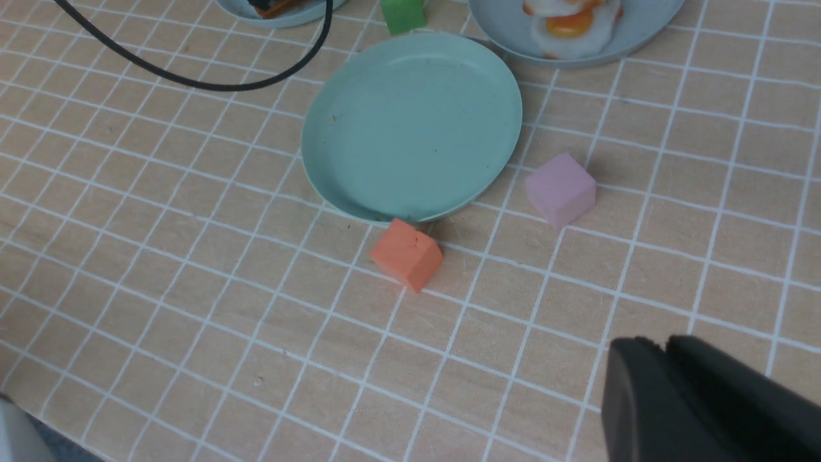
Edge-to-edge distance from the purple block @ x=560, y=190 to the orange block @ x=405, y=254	7.3 centimetres
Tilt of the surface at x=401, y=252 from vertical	88 degrees
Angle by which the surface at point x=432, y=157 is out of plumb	89 degrees
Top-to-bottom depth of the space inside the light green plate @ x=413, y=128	1.5 centimetres
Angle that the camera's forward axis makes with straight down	30 degrees
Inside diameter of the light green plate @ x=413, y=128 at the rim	17.4 centimetres
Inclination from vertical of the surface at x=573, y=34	75 degrees
